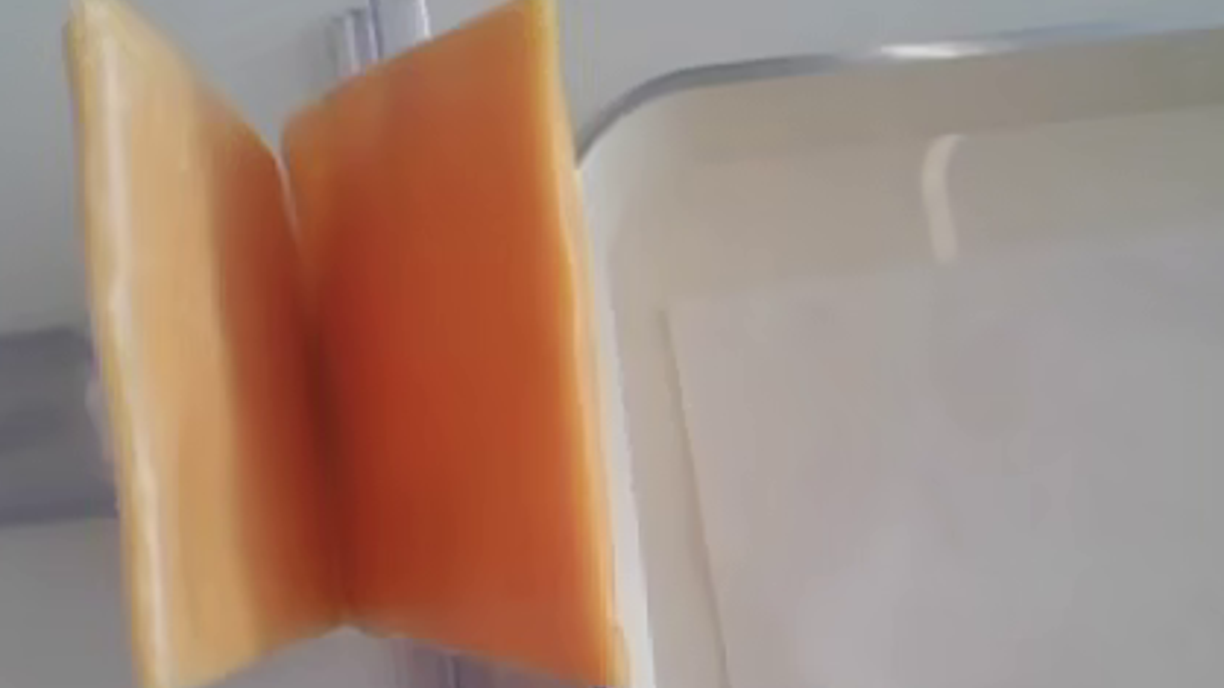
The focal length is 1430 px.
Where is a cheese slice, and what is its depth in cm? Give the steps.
Pixel: (200, 323)
Edges: (168, 44), (242, 664)
Apparent span = √((242 - 168)² + (664 - 44)²) = 624 px
Actual span ≈ 7.9 cm
Depth = focal length × actual span / apparent span = 1430 × 7.9 / 624 = 18.1 cm
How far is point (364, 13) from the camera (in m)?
0.26
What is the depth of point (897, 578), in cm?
26.1
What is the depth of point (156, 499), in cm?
16.4
